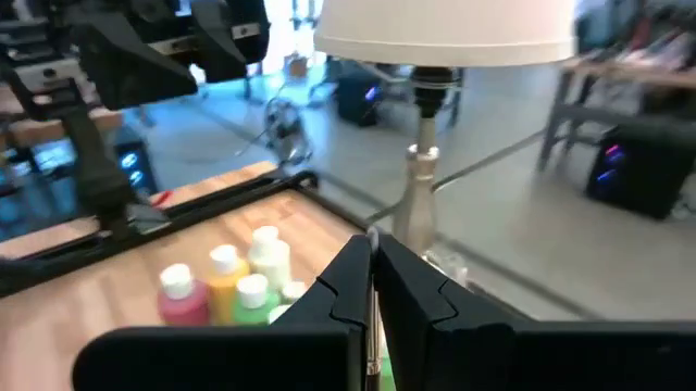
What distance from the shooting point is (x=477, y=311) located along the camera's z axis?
0.201 feet

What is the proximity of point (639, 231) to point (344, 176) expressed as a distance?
6.565 feet

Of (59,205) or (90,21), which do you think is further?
(59,205)

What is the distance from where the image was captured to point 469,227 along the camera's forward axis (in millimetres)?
2221

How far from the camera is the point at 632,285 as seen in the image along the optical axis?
69.89 inches

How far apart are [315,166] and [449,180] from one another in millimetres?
1102

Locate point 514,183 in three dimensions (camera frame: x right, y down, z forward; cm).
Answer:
(131.2, -7.3, 274.6)

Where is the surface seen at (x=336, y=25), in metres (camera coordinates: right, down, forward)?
(-0.009, -0.147, 0.309)

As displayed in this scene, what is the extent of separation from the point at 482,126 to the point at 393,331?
4146mm

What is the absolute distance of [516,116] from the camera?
13.640ft

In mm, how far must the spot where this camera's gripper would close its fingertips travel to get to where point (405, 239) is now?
371

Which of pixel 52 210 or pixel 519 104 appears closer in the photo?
pixel 52 210

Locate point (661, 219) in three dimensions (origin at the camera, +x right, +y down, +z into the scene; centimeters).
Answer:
(205.1, 18.1, 227.3)

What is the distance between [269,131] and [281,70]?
294.7cm

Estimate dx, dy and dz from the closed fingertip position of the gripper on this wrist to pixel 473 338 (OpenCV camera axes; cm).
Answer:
(0.6, 0.1, -6.3)

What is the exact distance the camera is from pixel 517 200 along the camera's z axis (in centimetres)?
251.5

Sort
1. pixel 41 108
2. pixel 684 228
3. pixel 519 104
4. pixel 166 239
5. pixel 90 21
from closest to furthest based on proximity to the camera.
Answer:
pixel 90 21, pixel 41 108, pixel 166 239, pixel 684 228, pixel 519 104

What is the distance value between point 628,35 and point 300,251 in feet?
11.257

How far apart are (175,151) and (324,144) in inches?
53.65

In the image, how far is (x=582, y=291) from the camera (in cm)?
174.0

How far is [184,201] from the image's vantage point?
2.551 feet

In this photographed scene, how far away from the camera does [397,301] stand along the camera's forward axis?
7.8 centimetres

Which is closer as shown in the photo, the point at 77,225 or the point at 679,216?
the point at 77,225

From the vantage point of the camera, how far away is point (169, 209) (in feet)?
2.418

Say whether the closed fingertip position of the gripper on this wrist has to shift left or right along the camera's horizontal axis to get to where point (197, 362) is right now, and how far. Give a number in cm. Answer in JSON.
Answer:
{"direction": "left", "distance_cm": 2.5}

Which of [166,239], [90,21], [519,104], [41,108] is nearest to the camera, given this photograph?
[90,21]

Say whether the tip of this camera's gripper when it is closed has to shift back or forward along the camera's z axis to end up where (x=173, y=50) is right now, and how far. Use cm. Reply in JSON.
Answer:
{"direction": "forward", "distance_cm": 15.7}
